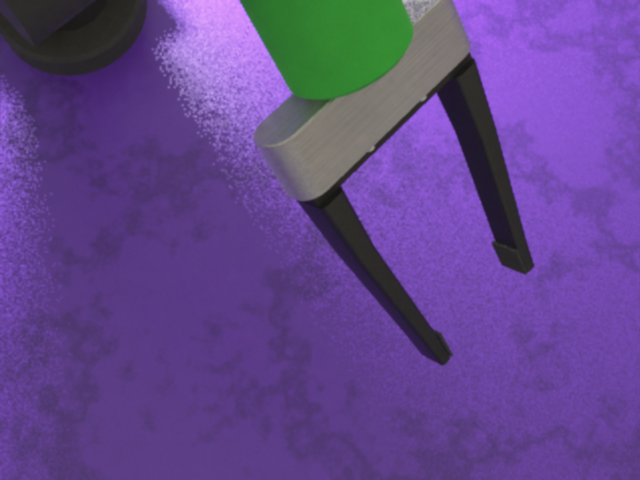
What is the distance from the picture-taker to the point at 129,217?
0.892 metres

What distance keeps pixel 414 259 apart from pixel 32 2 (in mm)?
385

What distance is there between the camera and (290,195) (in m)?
0.421

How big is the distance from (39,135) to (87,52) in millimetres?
88

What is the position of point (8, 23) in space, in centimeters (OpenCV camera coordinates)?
(-28.0, -19.4, 90.1)

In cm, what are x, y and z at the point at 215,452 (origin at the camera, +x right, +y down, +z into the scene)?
(-8.8, 17.8, 84.1)

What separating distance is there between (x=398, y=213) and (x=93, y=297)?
0.278m

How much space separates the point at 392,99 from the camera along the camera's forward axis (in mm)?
423

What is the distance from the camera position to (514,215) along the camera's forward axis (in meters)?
0.498

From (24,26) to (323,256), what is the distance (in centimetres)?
31.5

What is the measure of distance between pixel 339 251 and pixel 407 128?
482mm

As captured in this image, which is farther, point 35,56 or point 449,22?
point 35,56

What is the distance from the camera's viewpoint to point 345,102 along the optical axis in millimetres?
408

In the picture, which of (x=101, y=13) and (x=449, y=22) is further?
(x=101, y=13)

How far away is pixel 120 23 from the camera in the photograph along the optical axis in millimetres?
902

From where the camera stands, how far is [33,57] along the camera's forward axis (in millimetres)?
896

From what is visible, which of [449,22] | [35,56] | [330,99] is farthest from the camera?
[35,56]

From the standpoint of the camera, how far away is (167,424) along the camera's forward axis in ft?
2.777

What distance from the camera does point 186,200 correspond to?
0.896 meters

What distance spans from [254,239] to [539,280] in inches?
9.96

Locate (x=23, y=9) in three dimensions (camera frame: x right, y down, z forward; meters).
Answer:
(-0.238, -0.185, 0.806)

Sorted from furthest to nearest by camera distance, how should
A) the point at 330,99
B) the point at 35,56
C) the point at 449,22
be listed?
the point at 35,56 > the point at 449,22 > the point at 330,99
